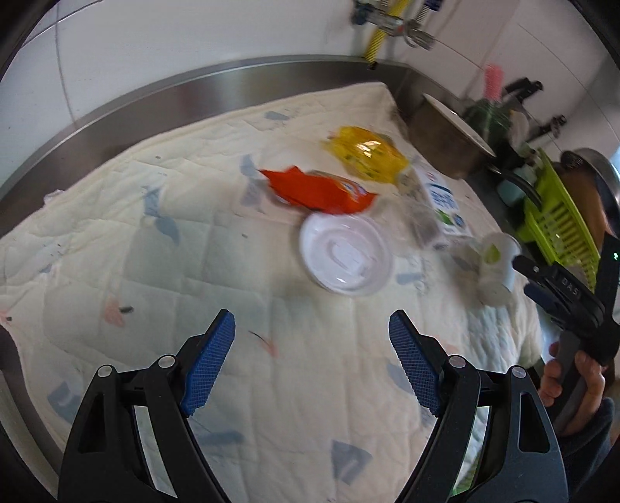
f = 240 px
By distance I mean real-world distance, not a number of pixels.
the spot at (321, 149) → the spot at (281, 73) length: 0.12 meters.
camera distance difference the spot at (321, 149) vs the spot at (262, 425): 0.17 meters.
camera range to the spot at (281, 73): 0.23 meters.
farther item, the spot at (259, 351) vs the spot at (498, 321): The spot at (498, 321).
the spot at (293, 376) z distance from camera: 0.17 meters.
